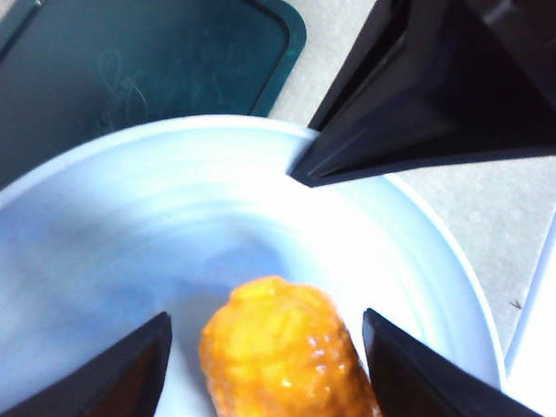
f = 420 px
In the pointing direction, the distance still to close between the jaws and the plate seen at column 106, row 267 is 3.0 cm.
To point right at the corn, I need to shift 0.3 cm right and 0.2 cm down.
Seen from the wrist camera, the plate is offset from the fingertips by 5.9 cm left.
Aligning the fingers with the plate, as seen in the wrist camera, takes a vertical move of 0.3 cm up.
